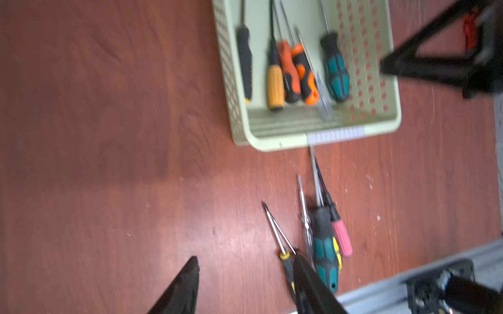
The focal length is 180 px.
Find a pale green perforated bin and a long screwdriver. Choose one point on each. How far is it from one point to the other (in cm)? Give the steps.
Pale green perforated bin: at (369, 116), depth ≈ 25.7 cm
Long screwdriver: at (243, 32), depth ≈ 24.2 cm
Difference across the image ≈ 21.1 cm
Depth difference = 25.7 − 24.2 = 1.5 cm
Total distance = √(difference across the image² + depth difference²) = √(21.1² + 1.5²) = 21.2 cm
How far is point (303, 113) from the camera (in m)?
0.277
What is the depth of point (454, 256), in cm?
37.8
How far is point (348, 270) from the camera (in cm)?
29.4
